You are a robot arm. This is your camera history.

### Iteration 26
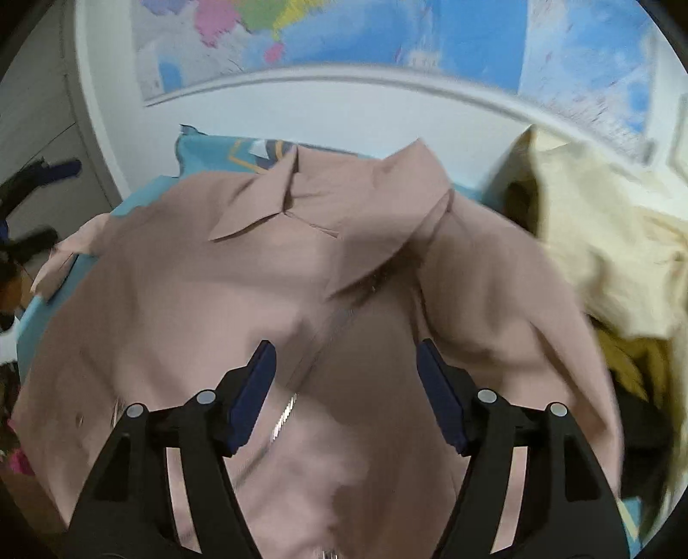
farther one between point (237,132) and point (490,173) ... Point (237,132).
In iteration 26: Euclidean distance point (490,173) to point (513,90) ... 92mm.

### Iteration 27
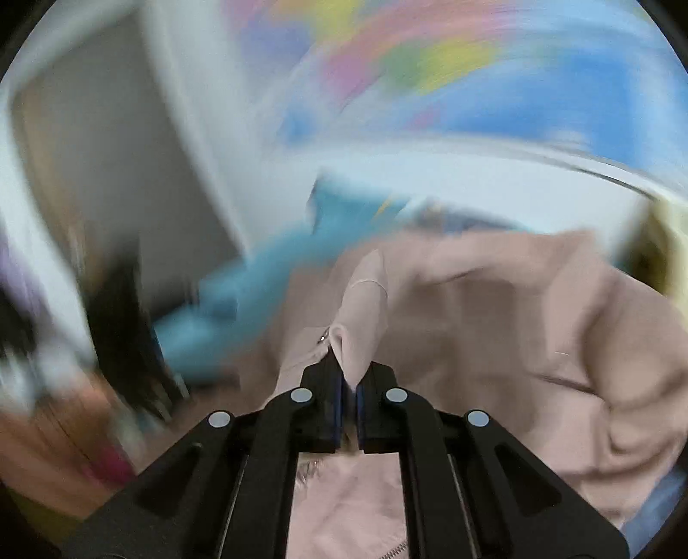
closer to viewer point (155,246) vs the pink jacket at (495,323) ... The pink jacket at (495,323).
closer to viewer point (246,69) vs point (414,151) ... Point (414,151).
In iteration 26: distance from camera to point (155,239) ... 201mm.
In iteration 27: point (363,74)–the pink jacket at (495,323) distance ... 338mm.

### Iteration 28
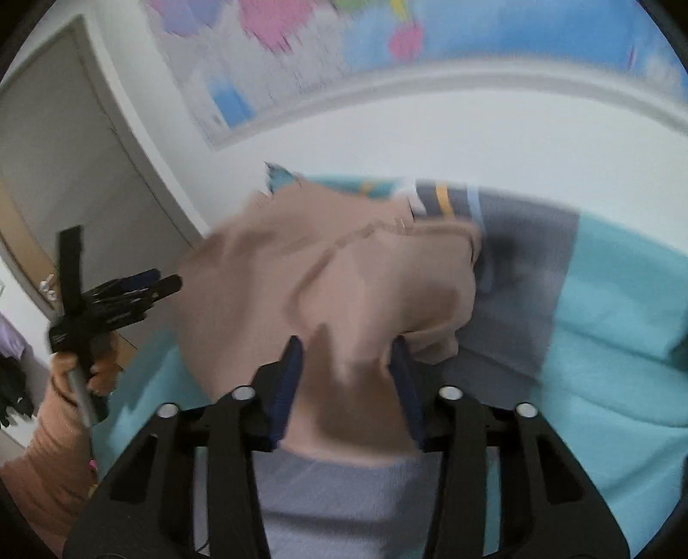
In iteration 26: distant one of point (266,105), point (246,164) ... Point (246,164).
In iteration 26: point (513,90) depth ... 150mm.
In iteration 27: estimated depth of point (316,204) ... 546mm.
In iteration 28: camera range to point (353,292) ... 157mm.
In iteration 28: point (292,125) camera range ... 271mm.
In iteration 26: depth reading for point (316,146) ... 311mm.
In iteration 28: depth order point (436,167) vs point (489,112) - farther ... Point (436,167).
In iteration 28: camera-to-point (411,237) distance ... 176mm.
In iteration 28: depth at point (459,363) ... 150mm.
